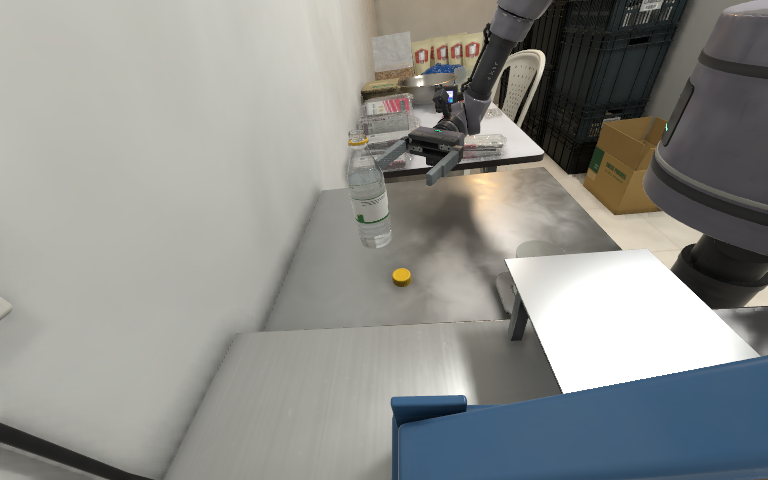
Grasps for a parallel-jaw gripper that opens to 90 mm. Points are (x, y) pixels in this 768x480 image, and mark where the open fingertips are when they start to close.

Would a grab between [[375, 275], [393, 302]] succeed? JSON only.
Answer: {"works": false, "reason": "misses"}

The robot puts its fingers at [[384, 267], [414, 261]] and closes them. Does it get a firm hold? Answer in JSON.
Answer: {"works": false, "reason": "misses"}

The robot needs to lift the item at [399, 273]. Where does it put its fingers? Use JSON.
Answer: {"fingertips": [[385, 281], [417, 277]]}

